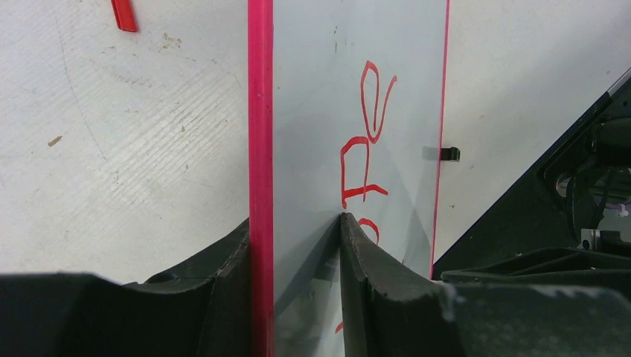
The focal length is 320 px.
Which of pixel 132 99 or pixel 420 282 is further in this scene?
pixel 132 99

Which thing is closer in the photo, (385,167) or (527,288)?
(527,288)

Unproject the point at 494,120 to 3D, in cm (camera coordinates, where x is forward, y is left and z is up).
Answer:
(36.5, -20.7, 7.1)

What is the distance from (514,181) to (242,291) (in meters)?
0.392

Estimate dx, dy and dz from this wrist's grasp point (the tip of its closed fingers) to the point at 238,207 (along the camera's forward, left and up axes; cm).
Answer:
(15.7, 6.6, -0.7)

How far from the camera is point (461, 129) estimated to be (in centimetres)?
35.6

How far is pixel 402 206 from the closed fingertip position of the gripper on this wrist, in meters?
0.111

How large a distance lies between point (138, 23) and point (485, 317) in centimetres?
31.9

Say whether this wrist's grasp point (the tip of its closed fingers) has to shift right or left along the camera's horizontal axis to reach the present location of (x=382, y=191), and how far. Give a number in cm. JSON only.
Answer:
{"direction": "right", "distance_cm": 4.6}

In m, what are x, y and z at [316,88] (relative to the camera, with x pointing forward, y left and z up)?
(0.123, -0.001, 0.036)

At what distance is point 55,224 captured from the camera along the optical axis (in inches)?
10.63

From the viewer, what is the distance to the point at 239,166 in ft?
0.988

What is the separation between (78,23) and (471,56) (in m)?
0.371

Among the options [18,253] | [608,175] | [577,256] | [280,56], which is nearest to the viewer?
[280,56]

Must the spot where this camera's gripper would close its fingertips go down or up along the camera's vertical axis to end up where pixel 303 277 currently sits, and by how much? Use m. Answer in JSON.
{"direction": "down", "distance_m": 0.019}

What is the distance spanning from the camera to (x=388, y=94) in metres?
0.192

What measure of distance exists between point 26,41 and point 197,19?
130mm

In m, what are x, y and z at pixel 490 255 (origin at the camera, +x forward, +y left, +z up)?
(0.391, -0.217, -0.089)

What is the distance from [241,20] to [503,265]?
0.939 ft

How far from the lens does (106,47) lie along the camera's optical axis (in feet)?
0.856

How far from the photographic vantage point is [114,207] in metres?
0.279

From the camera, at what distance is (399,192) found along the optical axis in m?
0.227

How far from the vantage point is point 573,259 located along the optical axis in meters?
0.190

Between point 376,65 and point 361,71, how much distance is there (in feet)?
0.073

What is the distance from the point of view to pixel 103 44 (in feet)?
0.853

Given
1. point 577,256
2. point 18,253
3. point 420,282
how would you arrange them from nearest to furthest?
1. point 420,282
2. point 577,256
3. point 18,253
